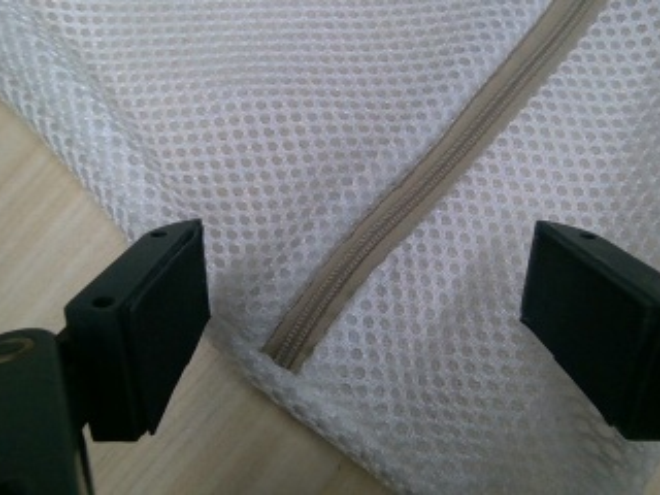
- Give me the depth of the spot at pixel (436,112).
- 0.121m
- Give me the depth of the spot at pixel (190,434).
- 0.109m
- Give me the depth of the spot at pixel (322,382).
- 0.096m
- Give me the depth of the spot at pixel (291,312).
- 0.110m
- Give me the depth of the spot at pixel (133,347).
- 0.067m
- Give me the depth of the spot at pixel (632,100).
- 0.118m
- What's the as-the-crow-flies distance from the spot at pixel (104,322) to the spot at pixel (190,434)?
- 0.056m
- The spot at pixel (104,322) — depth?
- 0.064m
